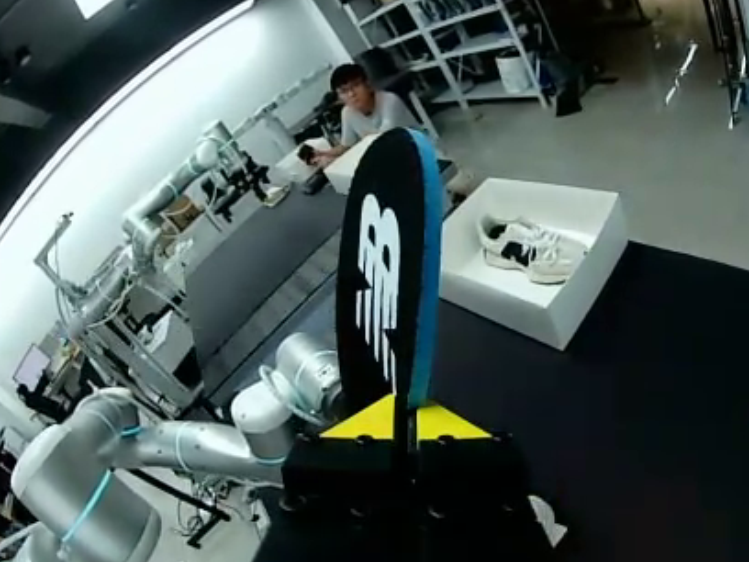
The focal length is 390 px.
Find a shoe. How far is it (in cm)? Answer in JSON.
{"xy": [524, 245], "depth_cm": 82.4}
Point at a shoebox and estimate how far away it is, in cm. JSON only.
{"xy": [546, 313], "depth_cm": 60.6}
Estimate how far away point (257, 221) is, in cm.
225.3
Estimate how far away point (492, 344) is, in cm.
77.1
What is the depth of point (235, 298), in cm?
158.9
